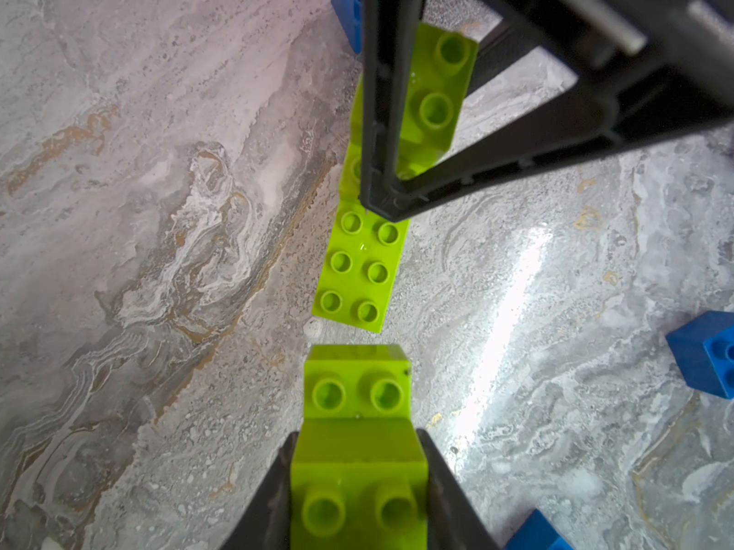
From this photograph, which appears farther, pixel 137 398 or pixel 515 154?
pixel 137 398

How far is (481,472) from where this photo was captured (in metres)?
0.176

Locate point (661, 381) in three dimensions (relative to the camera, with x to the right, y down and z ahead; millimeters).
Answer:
(171, 58, 184)

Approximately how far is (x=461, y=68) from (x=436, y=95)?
0.011 meters

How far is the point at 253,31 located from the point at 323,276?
140 mm

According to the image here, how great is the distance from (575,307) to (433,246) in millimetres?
89

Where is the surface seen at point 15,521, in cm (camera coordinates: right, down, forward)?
(-18.4, 12.1, 15.9)

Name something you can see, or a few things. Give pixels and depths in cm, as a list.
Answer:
- long brick [358, 272]: 13.0 cm

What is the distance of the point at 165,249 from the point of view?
0.539 feet

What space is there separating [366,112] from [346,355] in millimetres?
62

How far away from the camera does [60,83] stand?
161mm

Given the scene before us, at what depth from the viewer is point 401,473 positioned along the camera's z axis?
72 mm

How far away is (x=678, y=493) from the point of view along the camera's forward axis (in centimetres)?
18.5

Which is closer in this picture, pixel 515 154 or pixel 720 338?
pixel 515 154

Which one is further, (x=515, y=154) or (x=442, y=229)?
(x=442, y=229)

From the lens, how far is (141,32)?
0.164m

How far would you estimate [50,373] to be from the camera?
0.160 metres

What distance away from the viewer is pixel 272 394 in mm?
168
